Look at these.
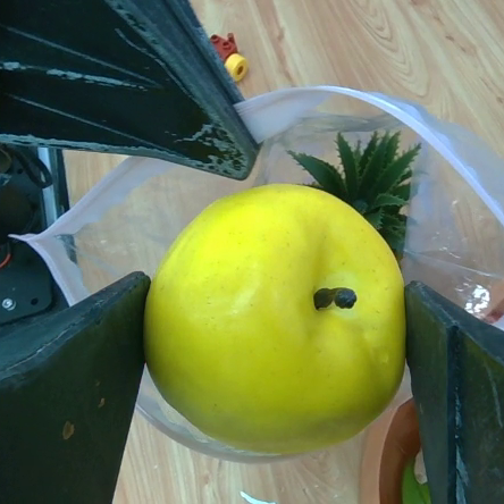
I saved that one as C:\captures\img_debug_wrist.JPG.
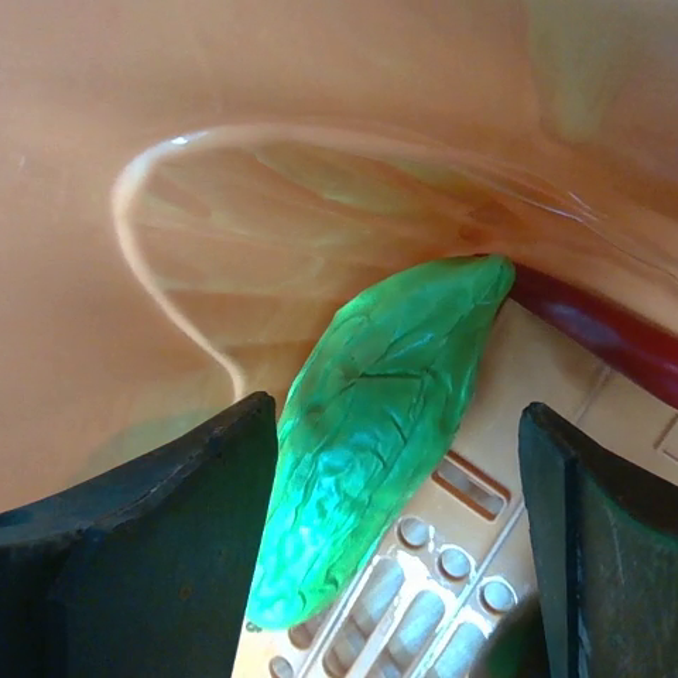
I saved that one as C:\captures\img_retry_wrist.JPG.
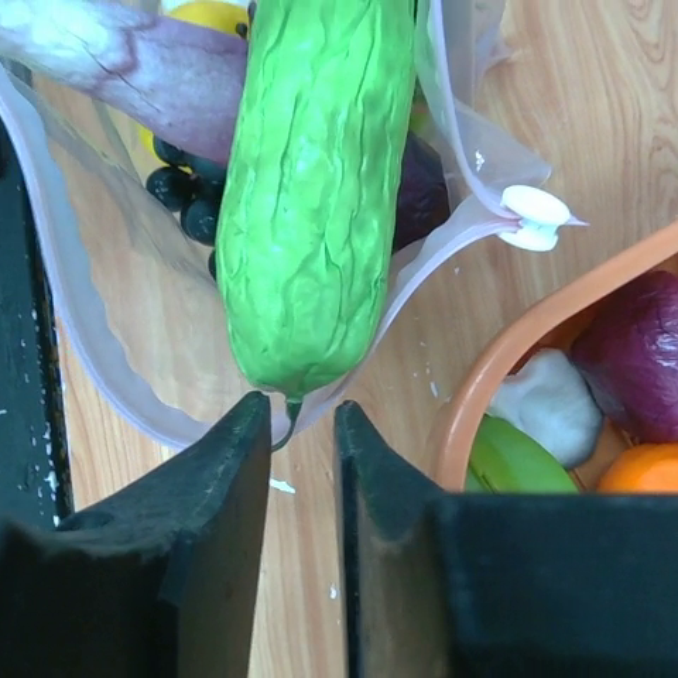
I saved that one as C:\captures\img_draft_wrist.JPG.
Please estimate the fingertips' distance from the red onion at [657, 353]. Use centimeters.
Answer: approximately 17.7 centimeters
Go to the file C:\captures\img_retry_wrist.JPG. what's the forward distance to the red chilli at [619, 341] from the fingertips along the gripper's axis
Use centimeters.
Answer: approximately 1.2 centimeters
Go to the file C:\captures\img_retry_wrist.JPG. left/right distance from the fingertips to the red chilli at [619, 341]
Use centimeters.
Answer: right 5.4 centimeters
